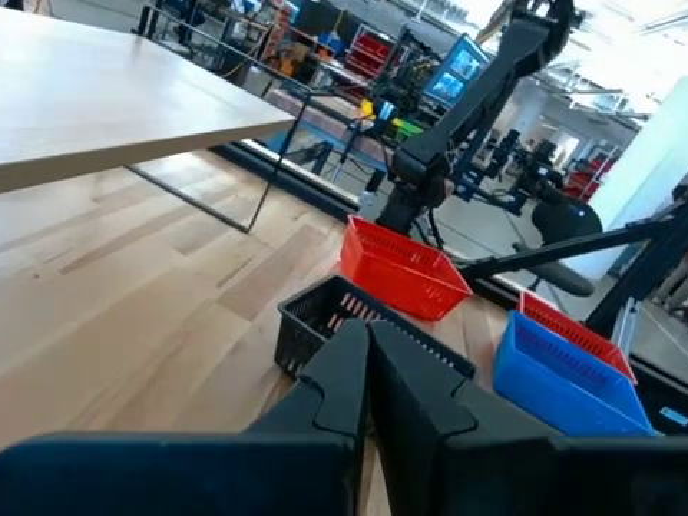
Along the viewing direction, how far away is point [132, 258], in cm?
40.4 cm

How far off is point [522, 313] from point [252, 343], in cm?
39.1 cm

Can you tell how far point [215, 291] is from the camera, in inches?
16.5 in

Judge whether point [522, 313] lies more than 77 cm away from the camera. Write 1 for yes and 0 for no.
0

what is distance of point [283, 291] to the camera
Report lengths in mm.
476 mm

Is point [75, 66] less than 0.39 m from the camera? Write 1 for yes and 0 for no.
1

